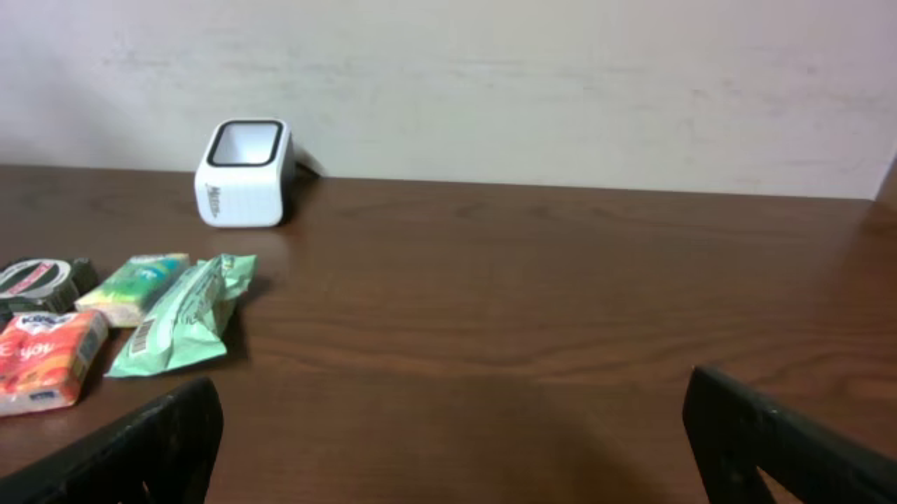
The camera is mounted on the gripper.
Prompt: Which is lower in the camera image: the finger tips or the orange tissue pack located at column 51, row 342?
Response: the finger tips

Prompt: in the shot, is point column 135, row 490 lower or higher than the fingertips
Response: lower

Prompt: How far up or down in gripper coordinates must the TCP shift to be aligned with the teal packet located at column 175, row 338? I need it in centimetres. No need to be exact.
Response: down by 11

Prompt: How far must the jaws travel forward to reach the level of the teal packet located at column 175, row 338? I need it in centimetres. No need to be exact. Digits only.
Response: 17

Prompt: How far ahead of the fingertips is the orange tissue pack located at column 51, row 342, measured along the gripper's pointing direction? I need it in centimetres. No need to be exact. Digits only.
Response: 17

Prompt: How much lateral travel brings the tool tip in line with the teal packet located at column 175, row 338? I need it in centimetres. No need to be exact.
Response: left by 18

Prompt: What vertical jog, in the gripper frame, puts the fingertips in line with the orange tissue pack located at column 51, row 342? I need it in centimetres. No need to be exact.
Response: down by 11

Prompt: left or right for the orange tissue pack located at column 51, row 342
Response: left

